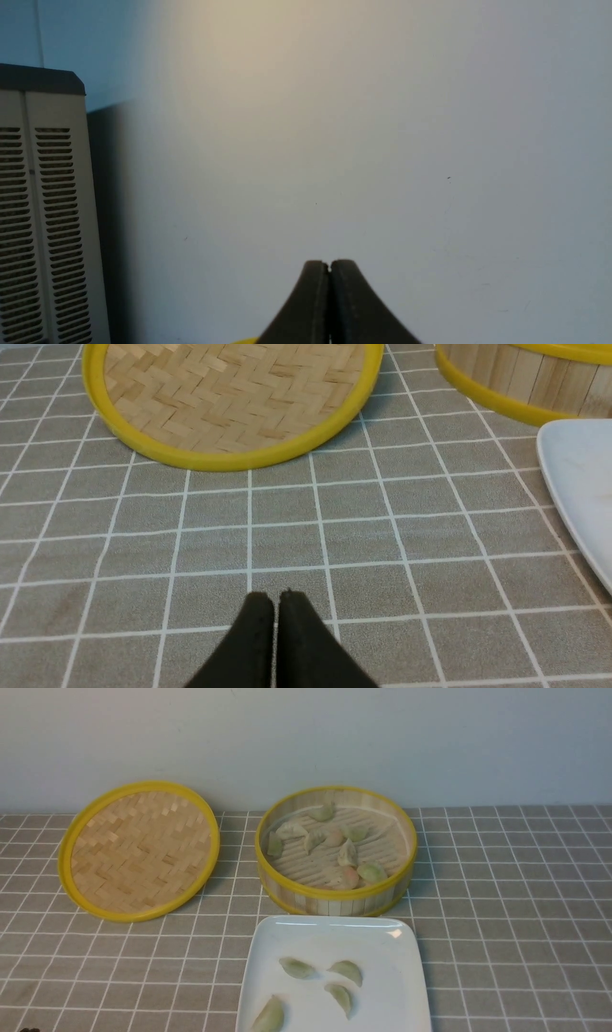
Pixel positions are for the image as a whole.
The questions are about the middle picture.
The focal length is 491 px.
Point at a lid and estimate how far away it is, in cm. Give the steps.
Position in the image: (233, 385)
Edges: (85, 387), (373, 387)
Apparent size = 373 − 85 = 288 px
True size ≈ 24.0 cm
Depth = focal length × true size / apparent size = 491 × 24.0 / 288 = 40.9 cm
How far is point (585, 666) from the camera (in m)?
0.242
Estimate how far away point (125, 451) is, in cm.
40.3
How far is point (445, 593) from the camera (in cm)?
28.0
